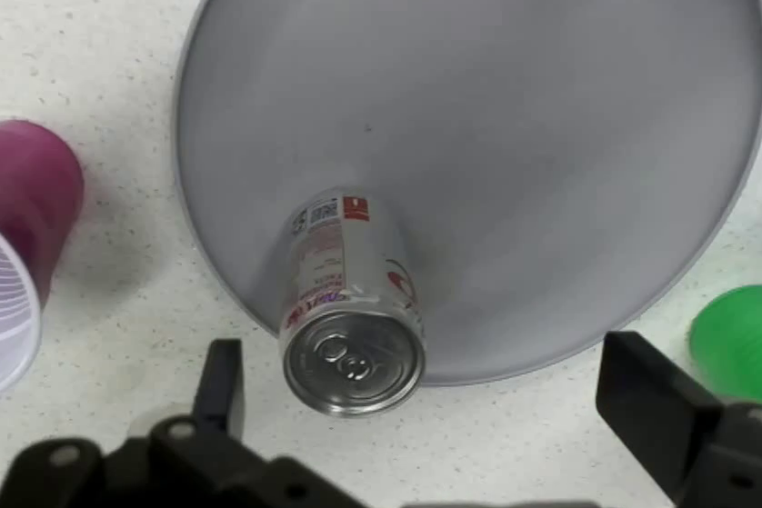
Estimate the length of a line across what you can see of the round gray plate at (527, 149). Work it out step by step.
Actual size ≈ 26.6 cm
Edge pixels: (177, 176), (746, 176)
Size in the image = 746 - 177 = 569 px
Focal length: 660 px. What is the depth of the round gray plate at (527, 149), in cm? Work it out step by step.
Depth = focal length · actual size / size in the image = 660 · 26.6 / 569 = 30.9 cm
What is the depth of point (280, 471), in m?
0.09
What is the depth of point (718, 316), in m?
0.35
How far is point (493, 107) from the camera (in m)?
0.30
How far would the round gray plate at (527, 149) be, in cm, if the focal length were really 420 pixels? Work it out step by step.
Depth = focal length · actual size / size in the image = 420 · 26.6 / 569 = 19.6 cm
